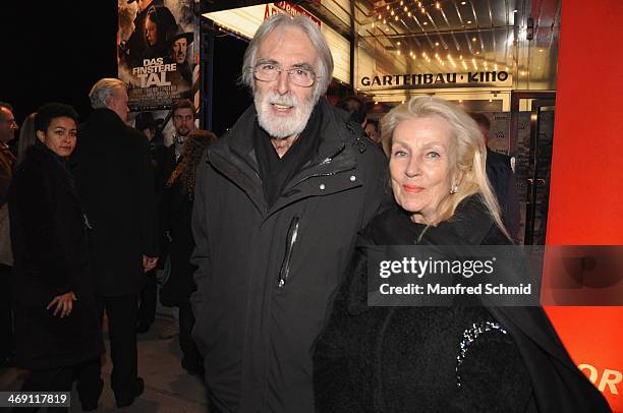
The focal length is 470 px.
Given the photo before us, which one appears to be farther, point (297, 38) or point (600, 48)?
point (600, 48)

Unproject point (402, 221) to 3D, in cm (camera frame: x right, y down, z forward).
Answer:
(31, 5, 161)

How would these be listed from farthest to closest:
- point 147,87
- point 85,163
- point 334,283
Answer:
1. point 147,87
2. point 85,163
3. point 334,283

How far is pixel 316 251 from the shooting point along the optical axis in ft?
5.67

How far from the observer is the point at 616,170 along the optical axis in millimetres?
2697

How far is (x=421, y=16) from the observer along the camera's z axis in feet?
30.1

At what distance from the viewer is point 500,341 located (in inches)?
52.5

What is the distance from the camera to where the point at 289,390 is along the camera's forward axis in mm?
1724

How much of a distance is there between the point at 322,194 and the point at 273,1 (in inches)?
123

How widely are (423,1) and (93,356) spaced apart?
8059 millimetres

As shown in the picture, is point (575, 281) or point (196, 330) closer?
point (196, 330)

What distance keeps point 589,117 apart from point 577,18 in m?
0.57

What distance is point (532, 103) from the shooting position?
843cm

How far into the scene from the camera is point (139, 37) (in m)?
7.11

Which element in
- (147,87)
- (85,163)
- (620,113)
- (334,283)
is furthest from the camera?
(147,87)

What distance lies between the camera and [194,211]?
217 cm

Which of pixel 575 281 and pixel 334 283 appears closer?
pixel 334 283

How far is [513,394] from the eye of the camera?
1.32 metres

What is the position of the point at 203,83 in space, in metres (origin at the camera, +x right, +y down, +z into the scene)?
(-1.51, -1.71, 6.53)

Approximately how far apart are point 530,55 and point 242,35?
6.72 m

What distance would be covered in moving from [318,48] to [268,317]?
1.13 m

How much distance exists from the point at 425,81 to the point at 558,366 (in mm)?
9220

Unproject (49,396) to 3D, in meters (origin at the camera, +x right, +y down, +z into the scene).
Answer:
(-1.57, 1.13, 2.81)
